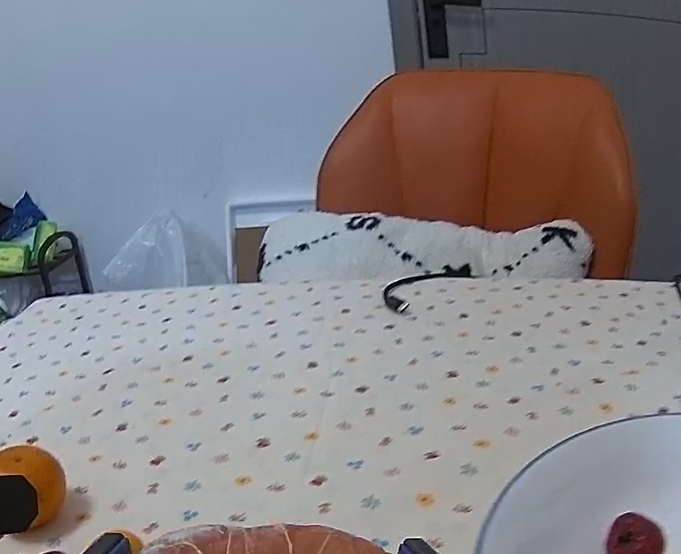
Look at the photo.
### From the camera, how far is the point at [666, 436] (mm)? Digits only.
249

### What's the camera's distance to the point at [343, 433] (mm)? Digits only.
330

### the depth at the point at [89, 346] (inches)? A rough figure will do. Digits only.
18

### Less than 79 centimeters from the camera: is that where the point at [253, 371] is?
Yes

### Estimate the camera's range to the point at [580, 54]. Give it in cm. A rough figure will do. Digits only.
155

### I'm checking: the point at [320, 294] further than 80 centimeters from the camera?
No

